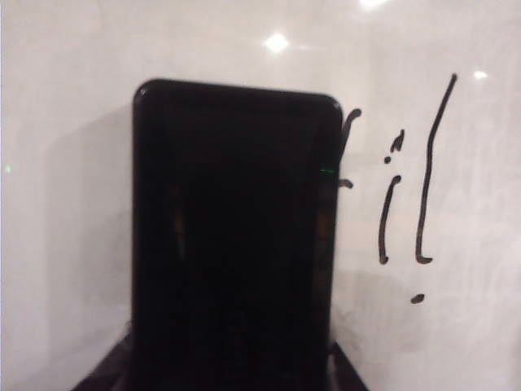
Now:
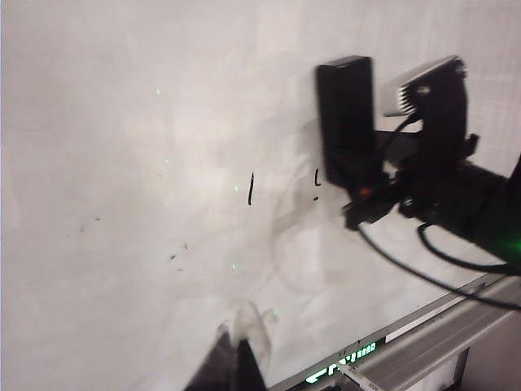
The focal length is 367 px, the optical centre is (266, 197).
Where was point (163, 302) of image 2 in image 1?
out of view
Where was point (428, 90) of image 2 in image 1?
moved
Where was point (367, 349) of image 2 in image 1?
out of view
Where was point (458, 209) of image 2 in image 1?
moved
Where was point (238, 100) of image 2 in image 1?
out of view
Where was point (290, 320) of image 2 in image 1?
out of view
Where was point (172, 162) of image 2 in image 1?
out of view
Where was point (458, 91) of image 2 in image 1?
moved
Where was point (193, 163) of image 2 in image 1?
out of view
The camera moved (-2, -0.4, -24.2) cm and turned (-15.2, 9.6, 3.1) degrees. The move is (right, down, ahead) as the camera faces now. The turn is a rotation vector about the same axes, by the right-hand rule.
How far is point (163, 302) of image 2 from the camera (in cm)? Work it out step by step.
Match in image 1: out of view, so can't triangulate
Estimated depth ≈ 34.1 cm
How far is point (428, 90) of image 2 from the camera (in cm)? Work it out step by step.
Match in image 1: it moved, so can't triangulate
Estimated depth ≈ 26.5 cm
